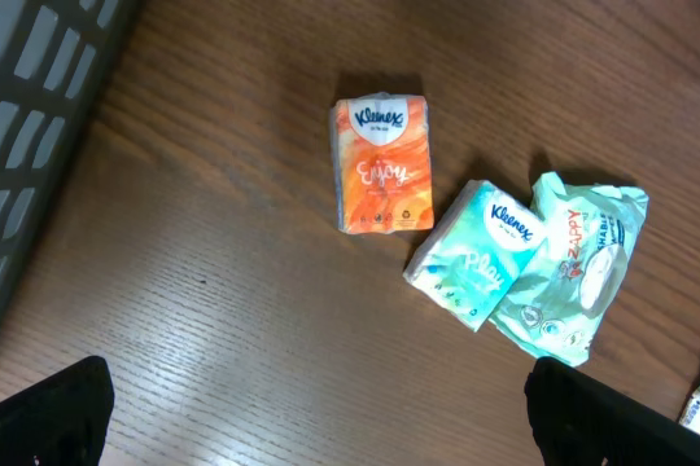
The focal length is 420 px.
Image-space vertical direction needed to move the orange Kleenex pack onto the mint wipes pouch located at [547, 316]: up or down? Answer: down
If the robot picked up the orange Kleenex pack, would it need to carry it left or right to reach the mint wipes pouch? Answer: right
Is the orange Kleenex pack under 0.03 m across? Answer: no
